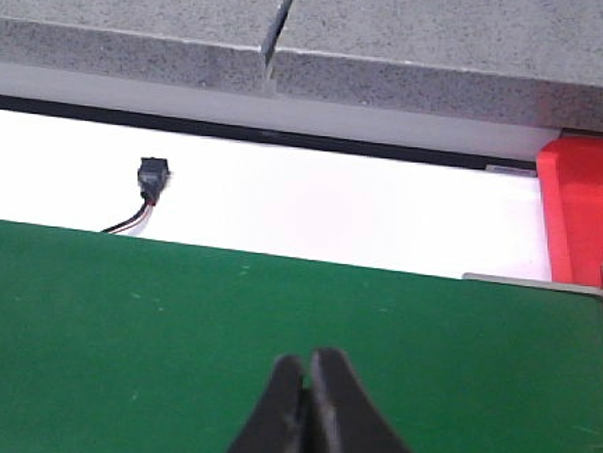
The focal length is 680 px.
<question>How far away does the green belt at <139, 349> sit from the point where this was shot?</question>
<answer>34.6cm</answer>
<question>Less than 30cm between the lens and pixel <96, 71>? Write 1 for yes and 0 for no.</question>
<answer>0</answer>
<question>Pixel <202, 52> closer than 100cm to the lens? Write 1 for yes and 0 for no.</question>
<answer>1</answer>
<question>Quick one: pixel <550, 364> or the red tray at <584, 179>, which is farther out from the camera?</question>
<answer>the red tray at <584, 179></answer>
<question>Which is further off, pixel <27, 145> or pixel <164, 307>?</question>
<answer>pixel <27, 145></answer>
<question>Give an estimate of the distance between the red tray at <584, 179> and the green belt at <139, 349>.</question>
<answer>36.0cm</answer>
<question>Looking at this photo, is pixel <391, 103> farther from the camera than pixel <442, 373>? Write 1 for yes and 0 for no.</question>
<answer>1</answer>
